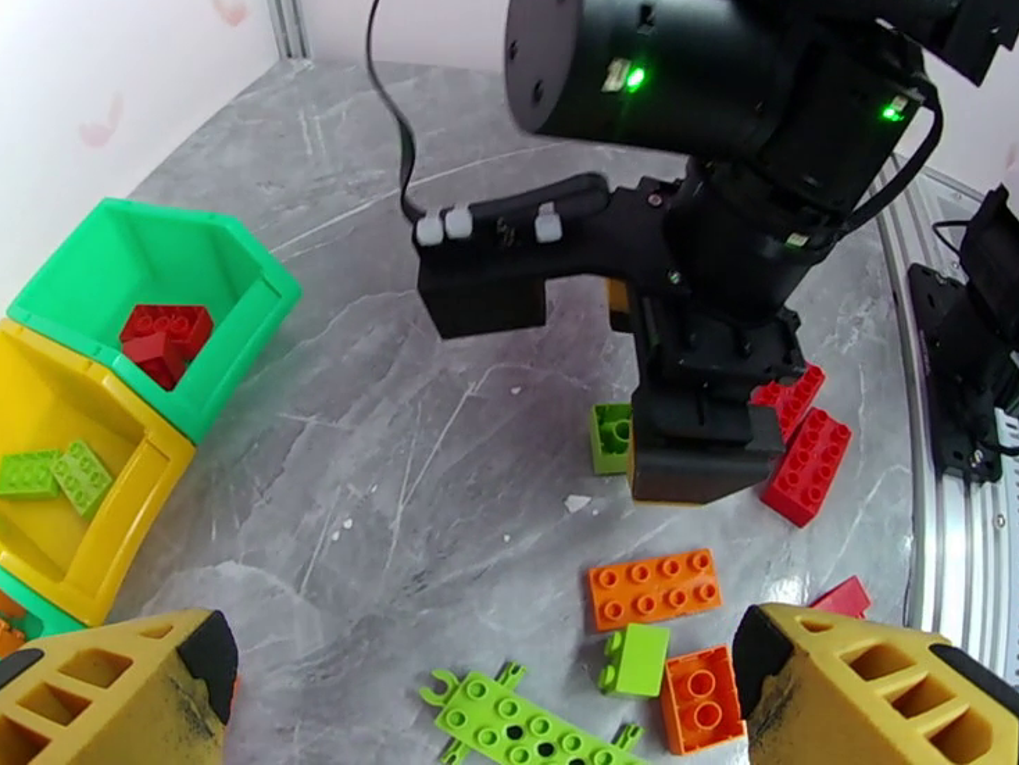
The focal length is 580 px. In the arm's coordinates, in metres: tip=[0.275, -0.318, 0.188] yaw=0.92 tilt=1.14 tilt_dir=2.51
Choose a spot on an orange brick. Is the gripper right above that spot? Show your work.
Orange brick: at (660, 587)
Where the gripper would land: (505, 702)
Offset right in the picture ~ 0.075 m
Offset up in the picture ~ 0.053 m
Picture right, in the arm's axes = (cos(yaw), sin(yaw)) = (cos(0.92), sin(0.92)) = (0.606, 0.796)
Picture up, in the arm's axes = (-sin(yaw), cos(yaw)) = (-0.796, 0.606)
Move = offset right * picture right + offset up * picture up = 0.075 * (0.606, 0.796) + 0.053 * (-0.796, 0.606) = (0.003, 0.092) m
New position = tip + move = (0.275, -0.318) + (0.003, 0.092) = (0.278, -0.226) m
Distance to move = sqrt(0.003**2 + 0.092**2) = 0.092 m
Lined up (within 0.02 m)? 0.092 >= 0.02, so no
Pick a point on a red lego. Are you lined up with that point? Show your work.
Red lego: at (794, 493)
Where the gripper would land: (505, 702)
Offset right in the picture ~ 0.156 m
Offset up in the picture ~ 0.092 m
Picture right, in the arm's axes = (cos(yaw), sin(yaw)) = (cos(0.92), sin(0.92)) = (0.606, 0.796)
Picture up, in the arm's axes = (-sin(yaw), cos(yaw)) = (-0.796, 0.606)
Move = offset right * picture right + offset up * picture up = 0.156 * (0.606, 0.796) + 0.092 * (-0.796, 0.606) = (0.021, 0.180) m
New position = tip + move = (0.275, -0.318) + (0.021, 0.180) = (0.296, -0.138) m
Distance to move = sqrt(0.021**2 + 0.180**2) = 0.181 m
Lined up (within 0.02 m)? 0.181 >= 0.02, so no
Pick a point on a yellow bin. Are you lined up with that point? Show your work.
Yellow bin: at (27, 397)
Where the gripper would land: (505, 702)
Offset right in the picture ~ -0.335 m
Offset up in the picture ~ 0.153 m
Picture right, in the arm's axes = (cos(yaw), sin(yaw)) = (cos(0.92), sin(0.92)) = (0.606, 0.796)
Picture up, in the arm's axes = (-sin(yaw), cos(yaw)) = (-0.796, 0.606)
Move = offset right * picture right + offset up * picture up = -0.335 * (0.606, 0.796) + 0.153 * (-0.796, 0.606) = (-0.325, -0.174) m
New position = tip + move = (0.275, -0.318) + (-0.325, -0.174) = (-0.050, -0.492) m
Distance to move = sqrt((-0.325)**2 + (-0.174)**2) = 0.369 m
Lined up (within 0.02 m)? 0.369 >= 0.02, so no
